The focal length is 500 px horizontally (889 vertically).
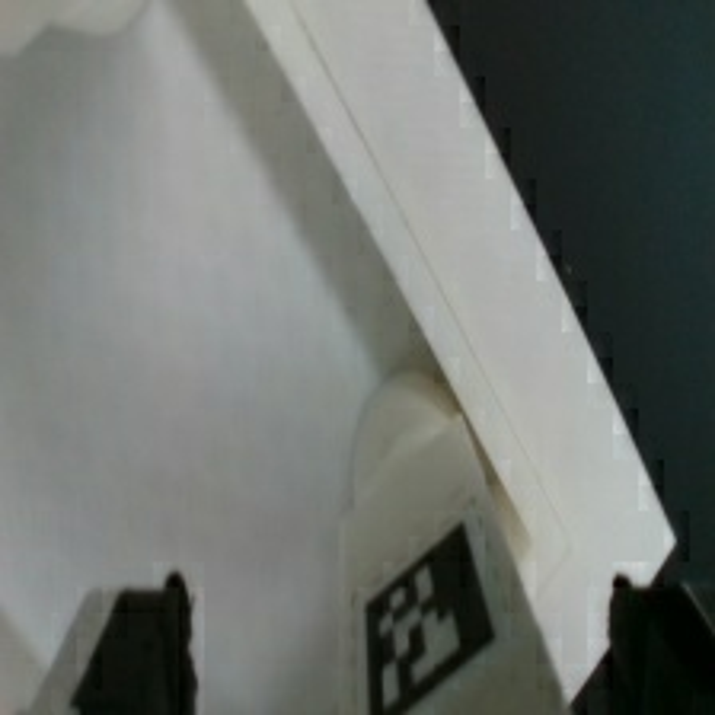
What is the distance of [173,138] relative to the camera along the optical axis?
0.442 ft

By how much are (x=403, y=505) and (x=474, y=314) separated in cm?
3.1

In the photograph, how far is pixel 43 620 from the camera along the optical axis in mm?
151

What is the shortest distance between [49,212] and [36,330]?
0.75 inches

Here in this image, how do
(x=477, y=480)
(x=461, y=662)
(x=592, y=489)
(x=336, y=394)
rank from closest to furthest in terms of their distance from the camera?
1. (x=461, y=662)
2. (x=477, y=480)
3. (x=592, y=489)
4. (x=336, y=394)

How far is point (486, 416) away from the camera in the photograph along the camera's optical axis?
0.123 metres

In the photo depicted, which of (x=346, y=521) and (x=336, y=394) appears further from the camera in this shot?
(x=336, y=394)

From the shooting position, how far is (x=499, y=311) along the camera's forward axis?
0.391ft

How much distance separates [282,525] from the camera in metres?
0.152

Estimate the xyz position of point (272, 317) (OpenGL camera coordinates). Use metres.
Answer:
(-0.026, 0.006, -0.143)

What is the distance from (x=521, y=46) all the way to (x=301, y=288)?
0.071m

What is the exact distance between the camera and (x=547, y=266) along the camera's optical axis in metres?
0.118

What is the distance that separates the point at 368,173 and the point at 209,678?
0.340 ft

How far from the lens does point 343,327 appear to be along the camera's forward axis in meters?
0.145

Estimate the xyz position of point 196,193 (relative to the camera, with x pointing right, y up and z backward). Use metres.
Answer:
(-0.045, 0.024, -0.137)

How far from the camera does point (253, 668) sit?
0.158m

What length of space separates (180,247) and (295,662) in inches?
3.11

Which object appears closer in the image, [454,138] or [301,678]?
[454,138]

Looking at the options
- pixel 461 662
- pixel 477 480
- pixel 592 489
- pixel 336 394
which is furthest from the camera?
pixel 336 394

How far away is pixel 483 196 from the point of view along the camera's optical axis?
0.115 m

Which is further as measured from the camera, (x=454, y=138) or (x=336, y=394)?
(x=336, y=394)

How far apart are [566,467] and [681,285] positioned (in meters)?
0.057

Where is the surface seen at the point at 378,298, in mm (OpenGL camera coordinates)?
(4, 9, -144)
